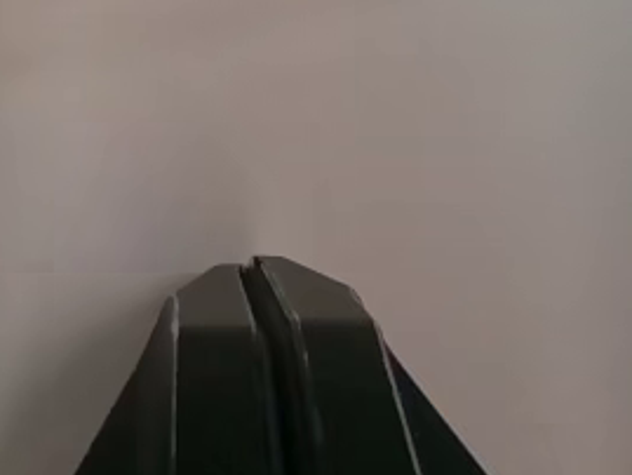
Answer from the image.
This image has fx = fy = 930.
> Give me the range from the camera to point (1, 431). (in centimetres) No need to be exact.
Somewhere near 9 centimetres.
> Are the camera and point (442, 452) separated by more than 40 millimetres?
Yes.
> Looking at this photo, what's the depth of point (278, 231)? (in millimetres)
The depth is 107 millimetres.
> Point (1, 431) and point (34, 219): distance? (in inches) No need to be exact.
Just about 1 inch.
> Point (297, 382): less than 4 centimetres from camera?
No.
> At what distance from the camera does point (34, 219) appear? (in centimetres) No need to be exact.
It's 9 centimetres away.
